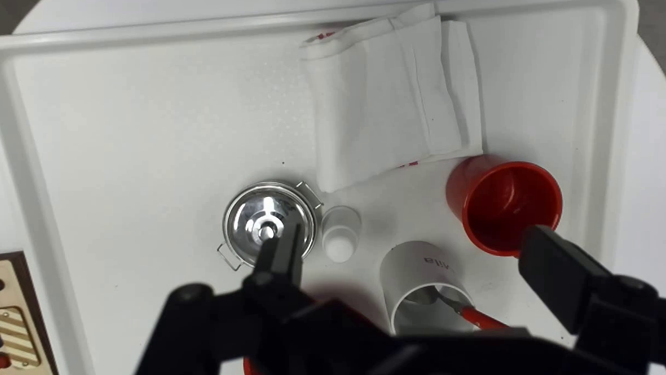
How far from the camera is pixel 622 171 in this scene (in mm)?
431

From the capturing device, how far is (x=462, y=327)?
42.9cm

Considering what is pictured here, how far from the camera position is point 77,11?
1.346 ft

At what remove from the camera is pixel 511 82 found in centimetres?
42.0

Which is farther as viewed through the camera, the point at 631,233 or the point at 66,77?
the point at 631,233

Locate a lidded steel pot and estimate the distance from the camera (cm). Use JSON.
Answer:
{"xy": [262, 213], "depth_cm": 41.7}

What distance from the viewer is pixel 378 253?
0.472 m

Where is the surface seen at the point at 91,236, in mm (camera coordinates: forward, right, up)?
(468, -280, -57)

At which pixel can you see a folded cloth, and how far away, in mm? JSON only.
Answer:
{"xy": [388, 103], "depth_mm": 397}

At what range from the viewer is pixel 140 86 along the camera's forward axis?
0.425 metres

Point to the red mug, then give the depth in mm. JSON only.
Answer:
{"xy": [504, 208], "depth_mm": 445}

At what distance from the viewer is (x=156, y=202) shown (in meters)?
0.457

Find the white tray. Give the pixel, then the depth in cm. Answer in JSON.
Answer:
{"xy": [136, 131], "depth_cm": 43.6}

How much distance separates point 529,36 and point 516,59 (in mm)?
24

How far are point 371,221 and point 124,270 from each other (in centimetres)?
29.8

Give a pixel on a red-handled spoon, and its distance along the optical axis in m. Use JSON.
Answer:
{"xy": [482, 318], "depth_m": 0.366}

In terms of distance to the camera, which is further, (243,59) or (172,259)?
(172,259)

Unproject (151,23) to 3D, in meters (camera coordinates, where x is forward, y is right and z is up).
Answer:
(0.412, -0.184, 0.166)

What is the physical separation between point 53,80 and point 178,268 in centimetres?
24.1

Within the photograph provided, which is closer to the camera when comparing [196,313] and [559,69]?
[196,313]

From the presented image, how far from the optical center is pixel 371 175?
0.415m

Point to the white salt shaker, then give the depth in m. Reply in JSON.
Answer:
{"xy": [339, 236], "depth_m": 0.395}

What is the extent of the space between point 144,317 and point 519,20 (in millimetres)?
539
